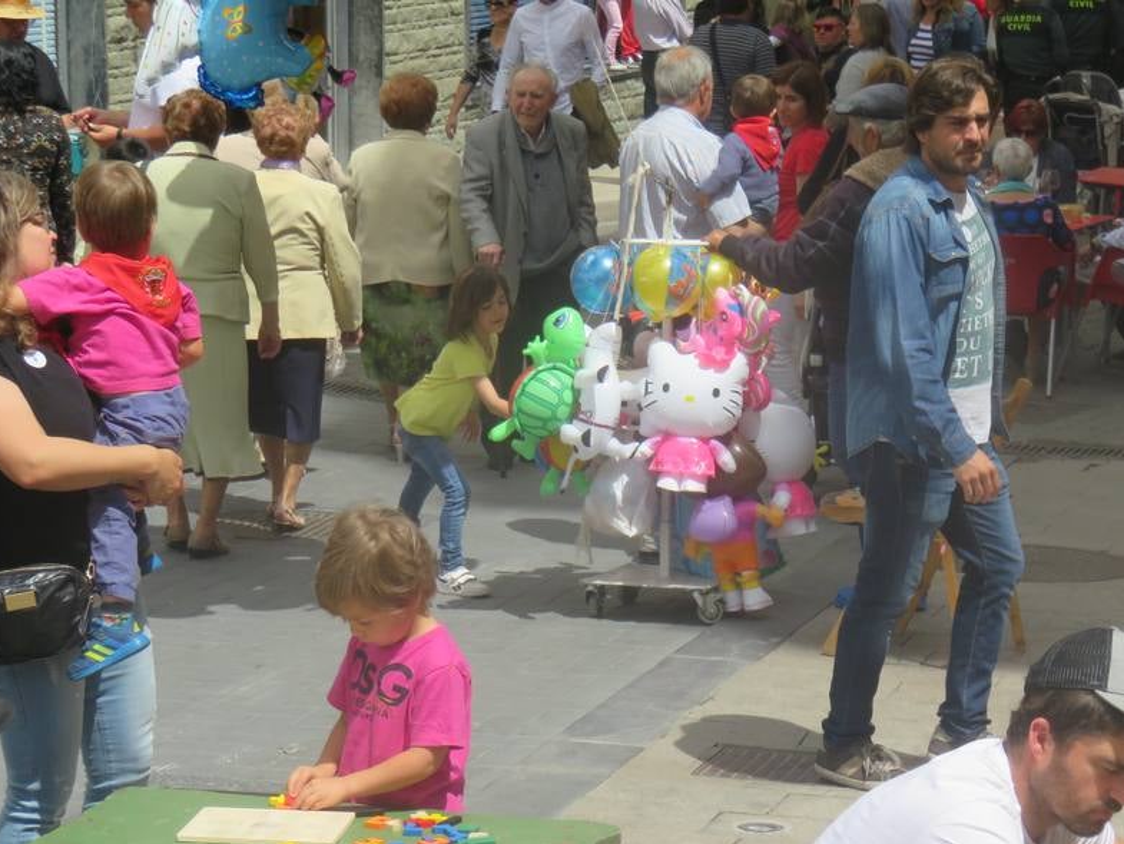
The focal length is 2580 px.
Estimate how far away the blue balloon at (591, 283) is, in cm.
992.2
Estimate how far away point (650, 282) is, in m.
9.60
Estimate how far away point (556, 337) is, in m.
9.79
